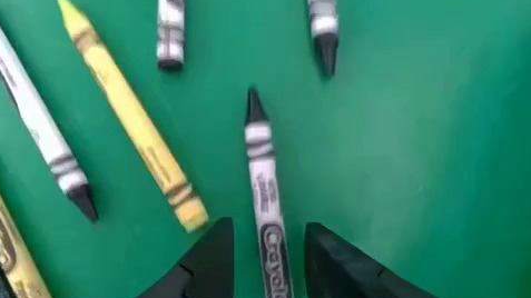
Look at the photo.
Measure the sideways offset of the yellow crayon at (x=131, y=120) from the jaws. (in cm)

4.4 cm left

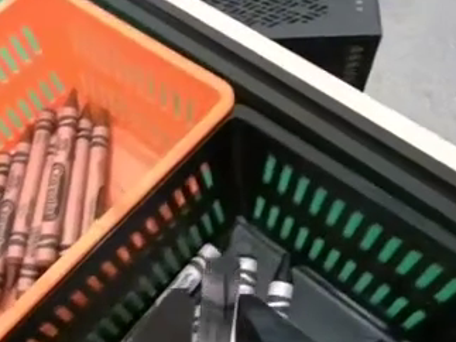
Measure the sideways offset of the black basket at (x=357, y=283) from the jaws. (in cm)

5.9 cm right

